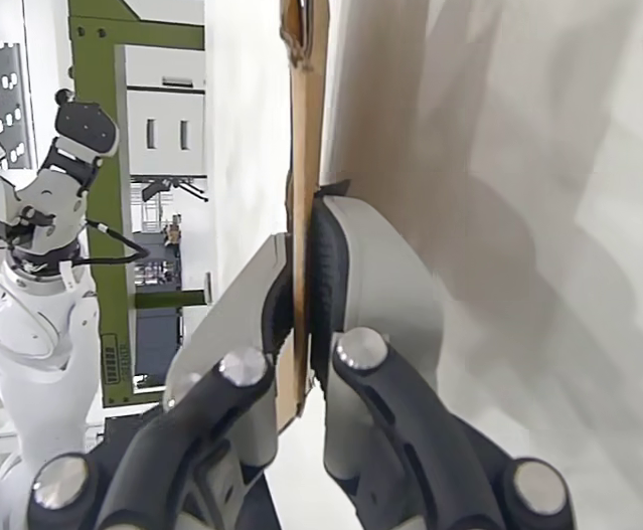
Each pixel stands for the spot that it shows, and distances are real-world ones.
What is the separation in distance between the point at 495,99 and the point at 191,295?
110.9 cm

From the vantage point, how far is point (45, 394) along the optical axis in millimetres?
519

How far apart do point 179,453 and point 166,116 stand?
74.49 inches

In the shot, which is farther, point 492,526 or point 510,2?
point 510,2

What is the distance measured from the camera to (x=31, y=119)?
239.65 inches

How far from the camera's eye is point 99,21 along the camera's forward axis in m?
0.594

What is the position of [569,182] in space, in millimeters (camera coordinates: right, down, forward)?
(55, -18, 108)

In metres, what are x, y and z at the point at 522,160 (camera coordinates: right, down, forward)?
(0.050, -0.026, 0.121)

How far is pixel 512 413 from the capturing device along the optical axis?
13.6 centimetres

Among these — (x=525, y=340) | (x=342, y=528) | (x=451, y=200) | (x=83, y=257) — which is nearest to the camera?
(x=525, y=340)

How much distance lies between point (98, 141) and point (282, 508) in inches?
14.60

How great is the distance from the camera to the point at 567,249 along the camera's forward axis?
0.364 ft

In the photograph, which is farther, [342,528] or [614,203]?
[342,528]

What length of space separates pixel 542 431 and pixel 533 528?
0.213 ft

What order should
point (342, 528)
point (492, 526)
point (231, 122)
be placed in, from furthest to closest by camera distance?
1. point (231, 122)
2. point (342, 528)
3. point (492, 526)

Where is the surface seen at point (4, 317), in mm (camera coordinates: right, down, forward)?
(-319, 53, 473)

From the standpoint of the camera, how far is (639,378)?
0.317 feet

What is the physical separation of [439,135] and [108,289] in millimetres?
732

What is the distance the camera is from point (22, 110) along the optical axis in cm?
602.6

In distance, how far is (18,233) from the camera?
1.323 ft

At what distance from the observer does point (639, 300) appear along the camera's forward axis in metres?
0.095

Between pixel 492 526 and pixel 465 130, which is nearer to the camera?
pixel 492 526

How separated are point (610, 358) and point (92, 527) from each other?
10.1cm
